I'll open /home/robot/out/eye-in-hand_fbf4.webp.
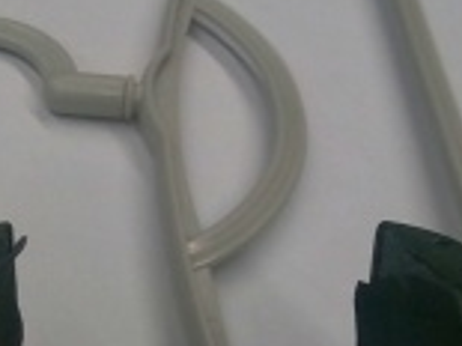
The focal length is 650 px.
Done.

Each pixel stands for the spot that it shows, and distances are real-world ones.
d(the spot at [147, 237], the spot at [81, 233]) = 1.8 centimetres.
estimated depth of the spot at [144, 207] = 18.6 centimetres.
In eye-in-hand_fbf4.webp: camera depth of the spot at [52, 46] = 21.2 centimetres.
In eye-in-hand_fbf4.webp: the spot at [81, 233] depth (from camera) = 17.4 centimetres.
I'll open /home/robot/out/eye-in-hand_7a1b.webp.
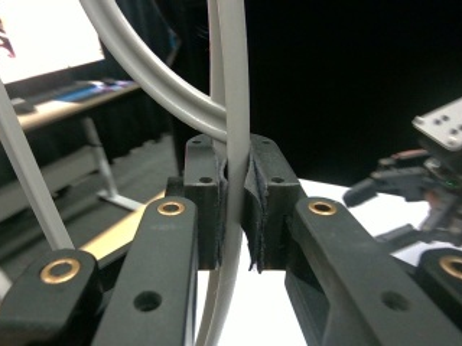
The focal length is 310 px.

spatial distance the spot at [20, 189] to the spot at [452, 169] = 178.9 centimetres.
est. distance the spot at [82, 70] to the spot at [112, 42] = 183.7 centimetres.
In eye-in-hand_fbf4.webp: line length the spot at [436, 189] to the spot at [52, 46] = 13.4 centimetres.
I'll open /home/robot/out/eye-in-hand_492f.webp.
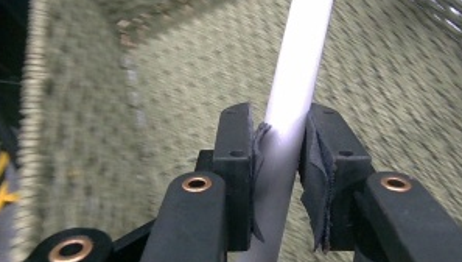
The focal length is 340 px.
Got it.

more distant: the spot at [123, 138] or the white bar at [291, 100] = The spot at [123, 138].
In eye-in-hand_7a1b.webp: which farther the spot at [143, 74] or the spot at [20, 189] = The spot at [20, 189].
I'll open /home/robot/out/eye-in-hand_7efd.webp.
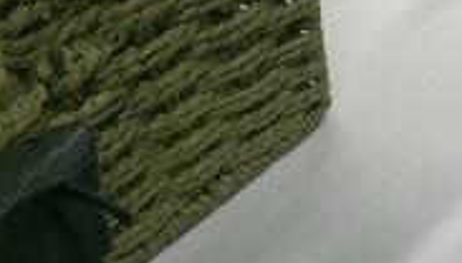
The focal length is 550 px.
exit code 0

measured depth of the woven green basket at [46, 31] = 12.3 centimetres.
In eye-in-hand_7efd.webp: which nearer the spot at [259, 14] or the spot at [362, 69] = The spot at [259, 14].
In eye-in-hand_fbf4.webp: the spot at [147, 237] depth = 17.9 centimetres.
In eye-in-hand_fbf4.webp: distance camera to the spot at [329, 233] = 19.8 centimetres.
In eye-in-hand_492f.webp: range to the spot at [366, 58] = 26.3 centimetres.
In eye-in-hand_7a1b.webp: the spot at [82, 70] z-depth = 165.7 centimetres.
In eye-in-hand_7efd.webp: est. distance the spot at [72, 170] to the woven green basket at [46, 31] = 4.4 centimetres.
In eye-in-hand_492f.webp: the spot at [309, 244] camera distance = 20.4 centimetres.
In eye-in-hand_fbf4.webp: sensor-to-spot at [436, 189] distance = 22.3 centimetres.
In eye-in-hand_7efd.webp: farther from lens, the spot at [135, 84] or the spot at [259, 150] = The spot at [259, 150].
